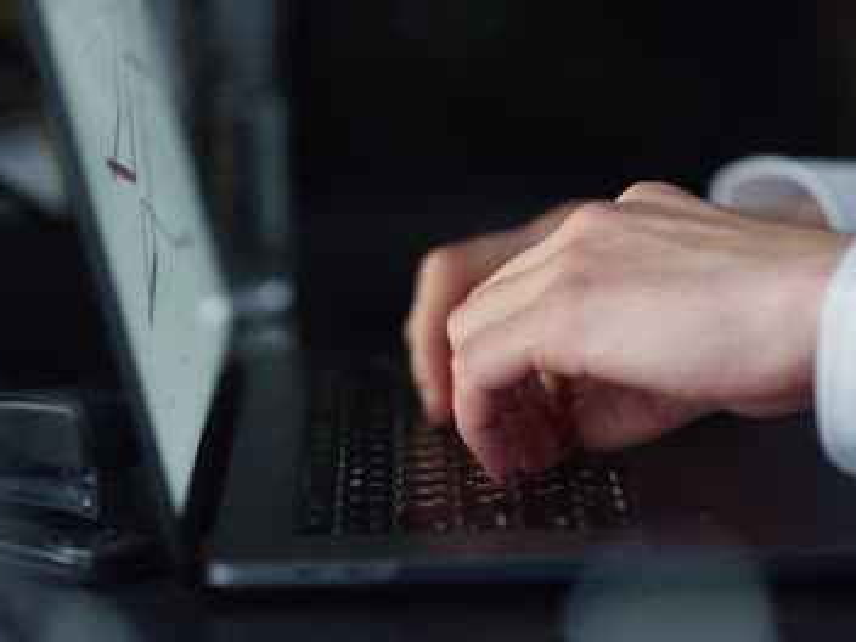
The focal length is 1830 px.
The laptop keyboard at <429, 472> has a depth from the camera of 0.667m.
